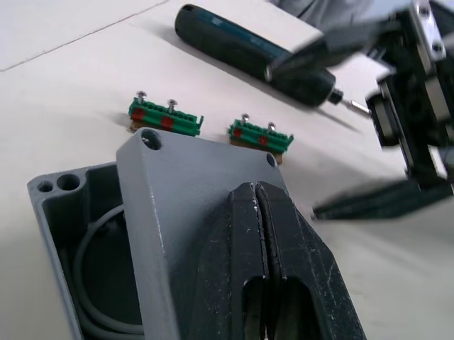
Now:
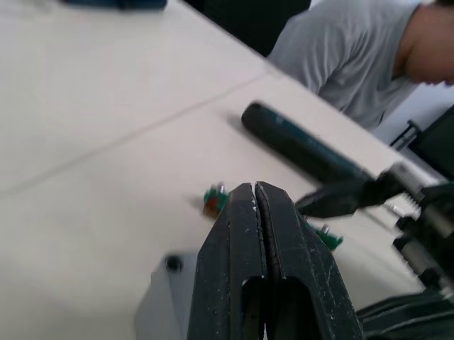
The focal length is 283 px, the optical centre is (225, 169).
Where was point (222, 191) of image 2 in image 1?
[146, 100]
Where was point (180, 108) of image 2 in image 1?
[98, 23]
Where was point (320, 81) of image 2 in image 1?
out of view
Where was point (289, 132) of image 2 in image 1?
[230, 33]
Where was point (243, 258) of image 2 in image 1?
on the gripper
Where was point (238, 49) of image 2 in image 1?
out of view
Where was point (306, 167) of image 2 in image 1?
[255, 72]
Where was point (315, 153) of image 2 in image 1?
[262, 54]
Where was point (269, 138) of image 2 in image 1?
[209, 45]
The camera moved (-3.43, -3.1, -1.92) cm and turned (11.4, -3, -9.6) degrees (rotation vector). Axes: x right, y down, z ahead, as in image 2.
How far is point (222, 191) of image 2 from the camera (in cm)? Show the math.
Match in image 1: (146, 100)
Lens distortion: small
With the camera's turn undone = (146, 100) rotated by (-11.4, 3, 9.6) degrees = (171, 147)
Disparity in x = 171 - 222 = -51 px
Pixels from centre = 171 - 225 = -54 px
Depth = (focal length * move right - pixels from centre * move ahead) / disparity = (283 * (-3.43) - (-54) * (-1.92)) / (-51) = (-970.69 - 103.68) / (-51) = -1074.37 / (-51) = 21.1 cm
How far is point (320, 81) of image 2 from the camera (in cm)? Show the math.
Match in image 1: out of view, so can't triangulate
Estimated depth ≈ 71.0 cm
